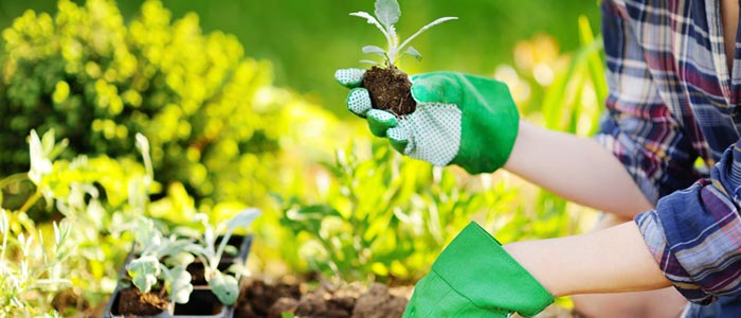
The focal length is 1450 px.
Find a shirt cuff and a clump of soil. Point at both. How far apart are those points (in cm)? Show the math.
Shirt cuff: at (669, 259), depth ≈ 139.5 cm
Clump of soil: at (390, 90), depth ≈ 151.4 cm
Gap across the image ≈ 31.5 cm
Depth gap = 151.4 - 139.5 = 11.9 cm
Distance = √(gap across the image² + depth gap²) = √(31.5² + 11.9²) = 33.7 cm
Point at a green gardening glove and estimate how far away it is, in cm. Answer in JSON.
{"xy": [445, 120], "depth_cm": 159.3}
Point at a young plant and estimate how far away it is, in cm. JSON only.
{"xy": [216, 253], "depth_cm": 169.8}
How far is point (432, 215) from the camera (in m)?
1.86
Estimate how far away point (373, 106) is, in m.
1.52
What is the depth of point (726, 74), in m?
1.53
